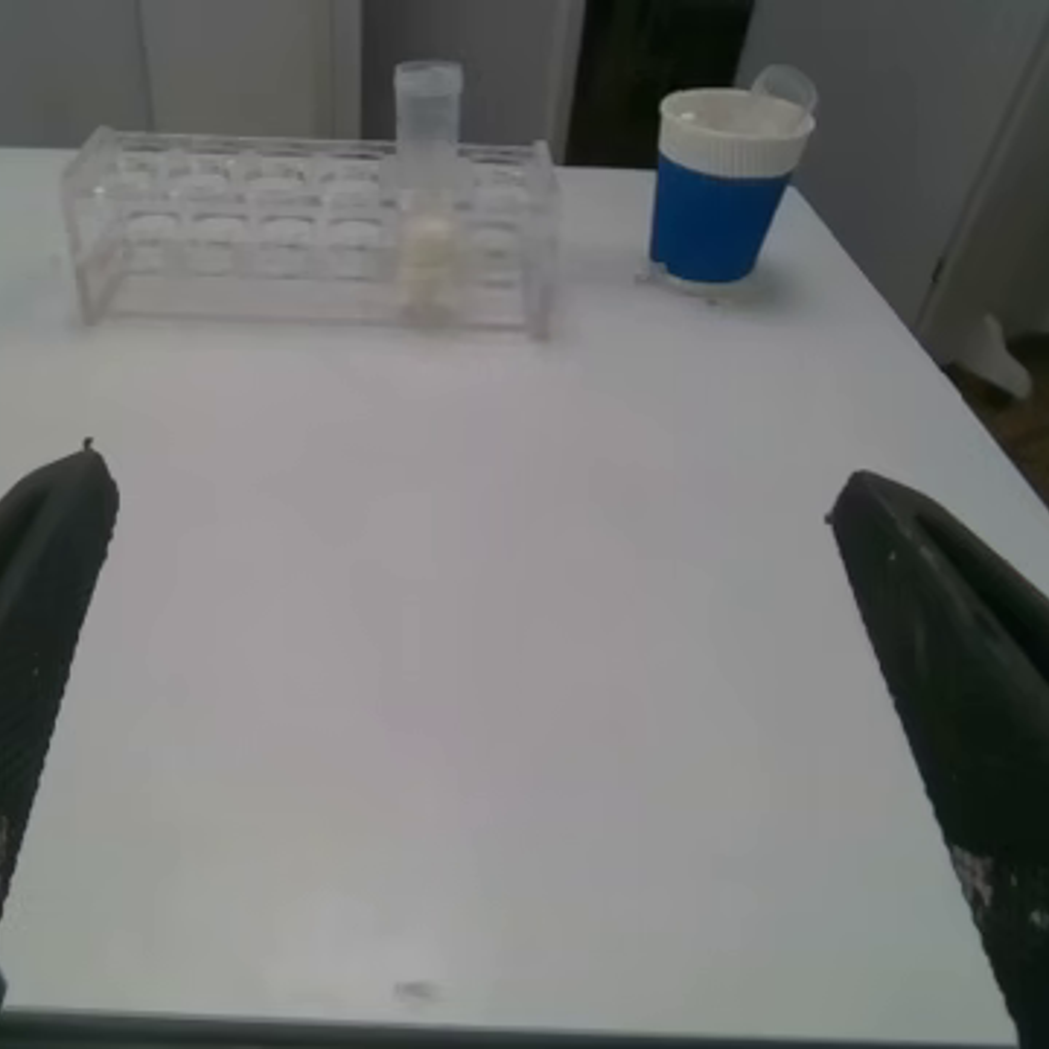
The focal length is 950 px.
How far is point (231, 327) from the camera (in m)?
0.484
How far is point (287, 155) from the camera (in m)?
0.500
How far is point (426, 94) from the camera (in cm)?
43.7
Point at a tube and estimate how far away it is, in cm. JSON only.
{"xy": [426, 202], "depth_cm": 46.6}
